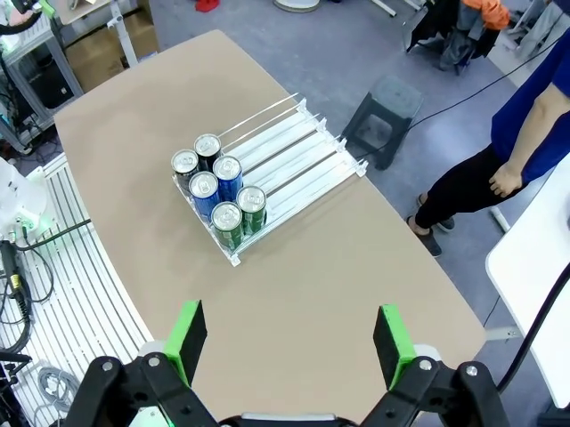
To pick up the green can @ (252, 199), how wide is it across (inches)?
1.7 in.

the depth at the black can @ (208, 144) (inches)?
23.6 in.

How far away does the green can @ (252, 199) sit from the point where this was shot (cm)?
54.9 cm.

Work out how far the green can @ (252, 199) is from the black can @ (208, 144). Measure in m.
0.154 m.

